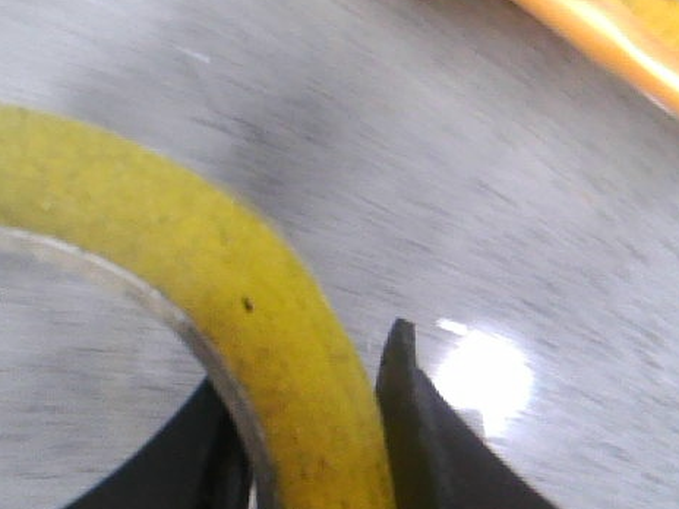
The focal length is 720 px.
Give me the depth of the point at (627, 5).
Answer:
Roughly 219mm from the viewpoint.
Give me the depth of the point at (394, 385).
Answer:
Roughly 114mm from the viewpoint.
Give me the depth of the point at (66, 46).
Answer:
Roughly 237mm from the viewpoint.
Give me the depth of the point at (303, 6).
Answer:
Roughly 237mm from the viewpoint.
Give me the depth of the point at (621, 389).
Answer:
Roughly 225mm from the viewpoint.
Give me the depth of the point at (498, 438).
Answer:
Roughly 225mm from the viewpoint.
